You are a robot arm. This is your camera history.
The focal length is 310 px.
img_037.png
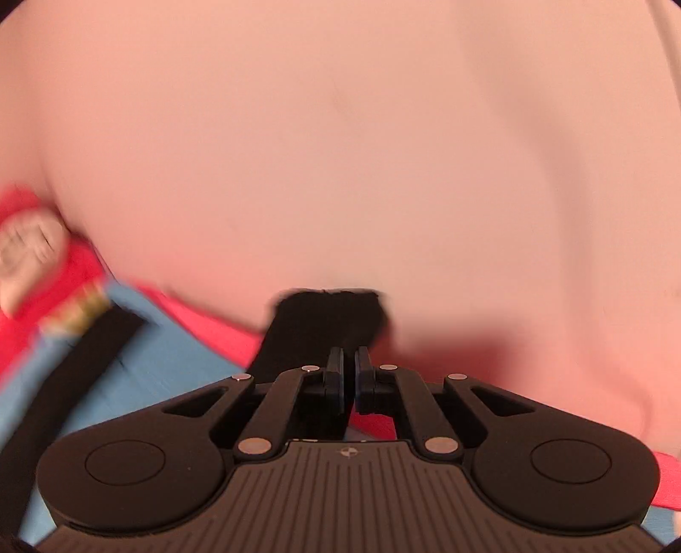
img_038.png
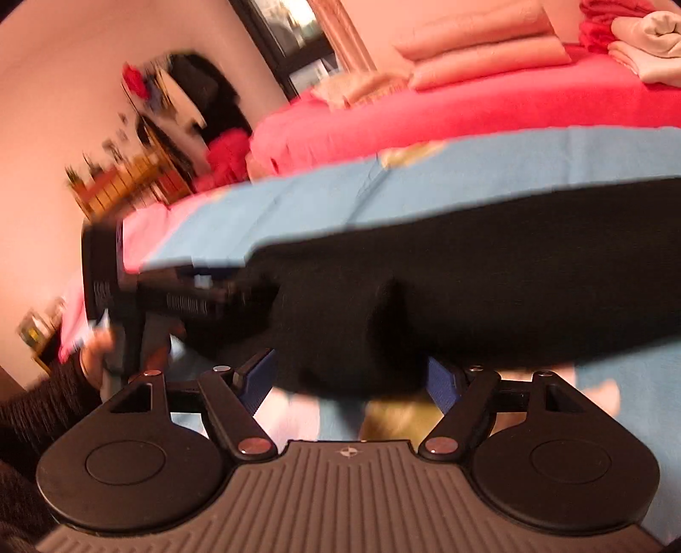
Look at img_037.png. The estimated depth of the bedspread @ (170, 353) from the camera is 10.5 inches.
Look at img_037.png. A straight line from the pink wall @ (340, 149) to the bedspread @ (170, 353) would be 9.3 inches long.
